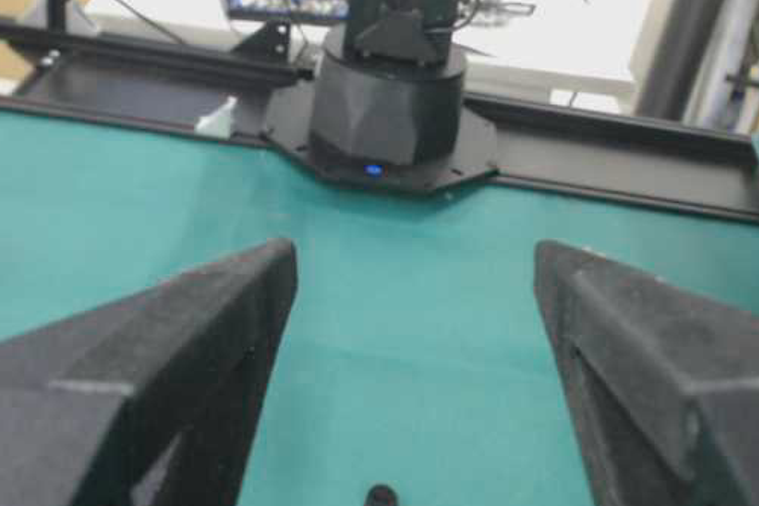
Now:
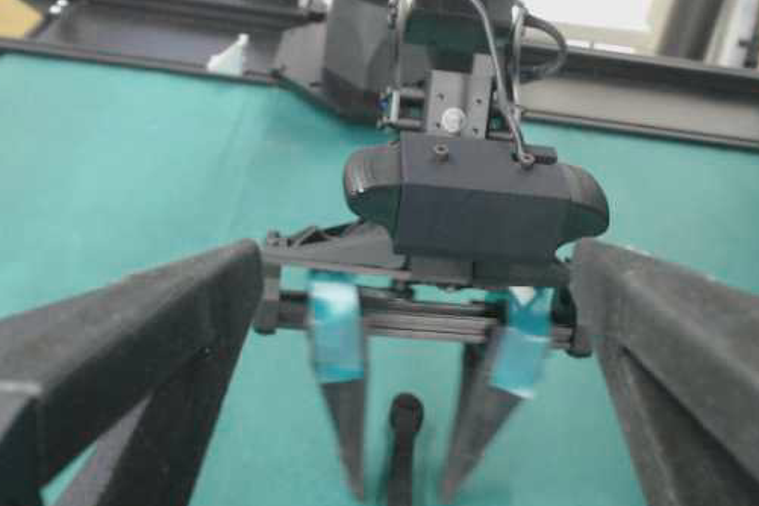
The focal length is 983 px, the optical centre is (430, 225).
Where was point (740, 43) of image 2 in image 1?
[727, 77]
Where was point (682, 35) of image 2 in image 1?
[670, 67]
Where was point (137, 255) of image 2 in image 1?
hidden
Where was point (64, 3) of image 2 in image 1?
[55, 55]
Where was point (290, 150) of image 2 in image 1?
[275, 218]
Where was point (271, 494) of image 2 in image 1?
out of view
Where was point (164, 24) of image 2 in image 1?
[154, 79]
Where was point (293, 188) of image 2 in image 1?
hidden
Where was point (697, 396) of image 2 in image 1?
on the gripper
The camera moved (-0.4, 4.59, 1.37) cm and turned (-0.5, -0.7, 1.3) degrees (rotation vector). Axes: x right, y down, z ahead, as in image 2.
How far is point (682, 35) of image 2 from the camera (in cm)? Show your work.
Match in image 1: (670, 67)
Lens distortion: small
Corrected for the turn = (670, 67) rotated by (0.5, 0.7, -1.3) degrees = (679, 52)
Shift in y = 52 - 35 = 17 px
Pixels from centre = 52 - 225 = -173 px
Depth = (focal length · move down - pixels from centre · move ahead) / shift = (983 · 4.59 - (-173) · 1.37) / 17 = (4511.97 - (-237.01)) / 17 = 4748.98 / 17 = 279.4 cm
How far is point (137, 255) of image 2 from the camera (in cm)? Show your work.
Match in image 1: hidden, so can't triangulate
Depth by eye ≈ 58.2 cm
